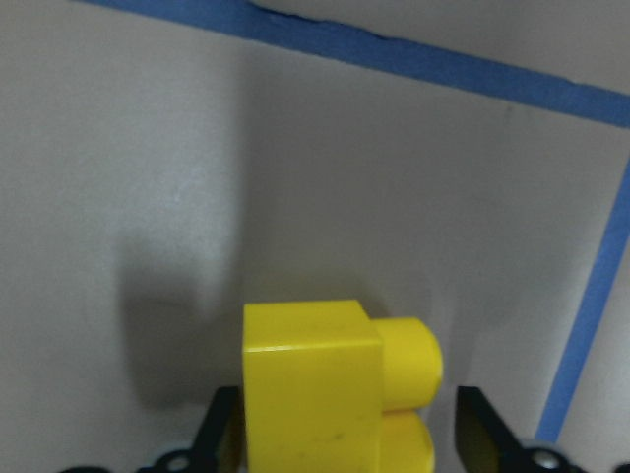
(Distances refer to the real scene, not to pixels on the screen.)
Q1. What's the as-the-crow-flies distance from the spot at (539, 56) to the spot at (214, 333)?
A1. 13.3 centimetres

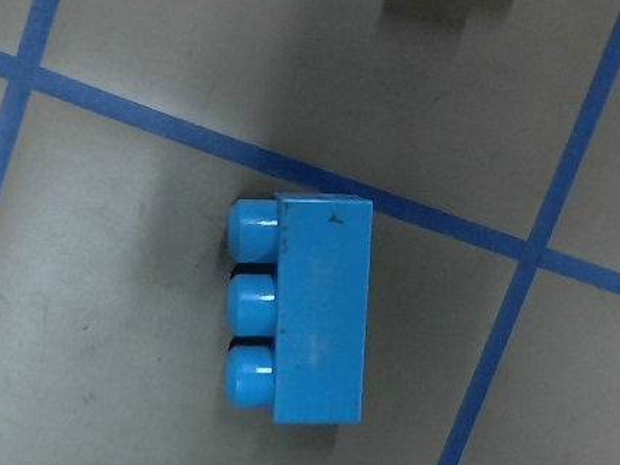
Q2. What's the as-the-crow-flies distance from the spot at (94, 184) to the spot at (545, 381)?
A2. 23.1 centimetres

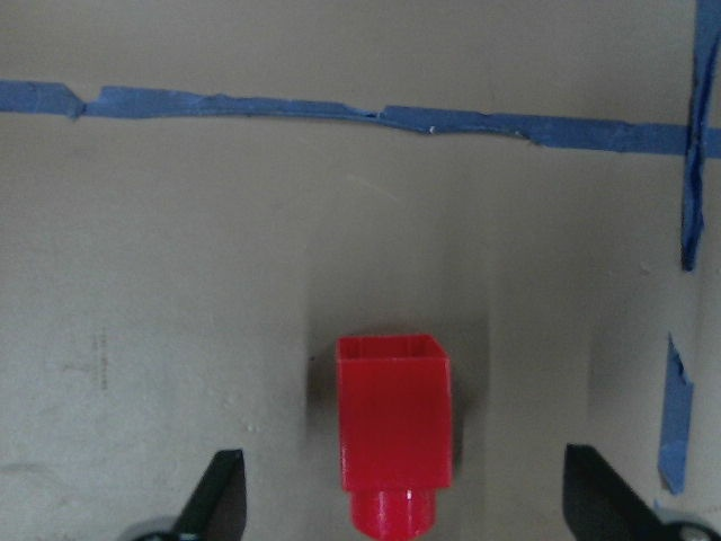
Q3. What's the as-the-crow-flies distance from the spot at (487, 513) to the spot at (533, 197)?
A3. 10.9 centimetres

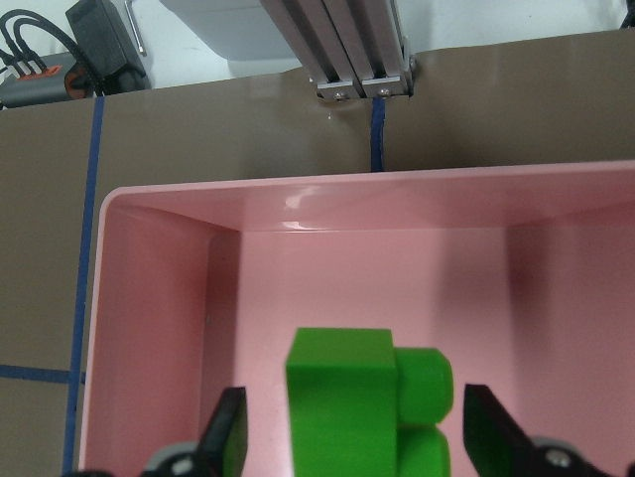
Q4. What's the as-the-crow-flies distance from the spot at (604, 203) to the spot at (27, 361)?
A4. 44.2 centimetres

